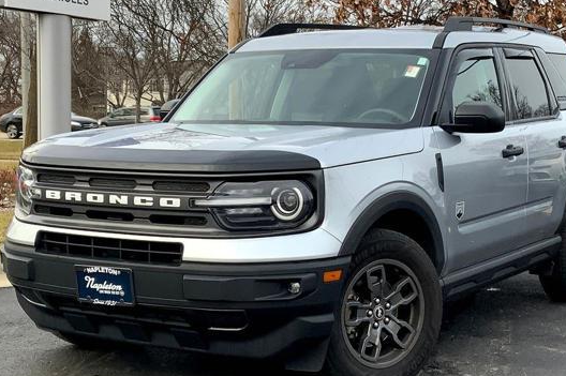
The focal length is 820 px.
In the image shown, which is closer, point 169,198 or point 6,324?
point 169,198

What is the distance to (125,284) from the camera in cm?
380

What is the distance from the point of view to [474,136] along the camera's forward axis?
16.2 ft

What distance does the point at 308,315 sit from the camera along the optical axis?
3742mm

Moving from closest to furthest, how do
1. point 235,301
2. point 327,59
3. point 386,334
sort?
1. point 235,301
2. point 386,334
3. point 327,59

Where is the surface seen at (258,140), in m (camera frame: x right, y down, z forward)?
(-0.12, -0.23, 4.06)

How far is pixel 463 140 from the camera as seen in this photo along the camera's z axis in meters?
4.85

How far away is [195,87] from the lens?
583 centimetres

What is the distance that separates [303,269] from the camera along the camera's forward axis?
3661mm

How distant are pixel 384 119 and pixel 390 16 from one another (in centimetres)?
944

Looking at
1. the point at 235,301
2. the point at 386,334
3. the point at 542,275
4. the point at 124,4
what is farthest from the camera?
the point at 124,4

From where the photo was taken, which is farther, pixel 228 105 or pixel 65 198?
pixel 228 105

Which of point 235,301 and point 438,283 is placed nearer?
point 235,301

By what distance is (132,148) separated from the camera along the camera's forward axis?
13.0 ft

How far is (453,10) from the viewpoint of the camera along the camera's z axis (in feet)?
43.4

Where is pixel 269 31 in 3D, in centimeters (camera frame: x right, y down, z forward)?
(-10, -116, 614)

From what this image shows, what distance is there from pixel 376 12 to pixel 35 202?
10.2 m

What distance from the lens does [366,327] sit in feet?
13.7

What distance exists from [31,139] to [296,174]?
42.1 ft

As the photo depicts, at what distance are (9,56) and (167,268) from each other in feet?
79.8

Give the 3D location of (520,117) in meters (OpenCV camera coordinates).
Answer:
(1.65, -0.49, 5.66)

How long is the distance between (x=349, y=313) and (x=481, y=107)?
4.76ft

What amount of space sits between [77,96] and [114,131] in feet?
112
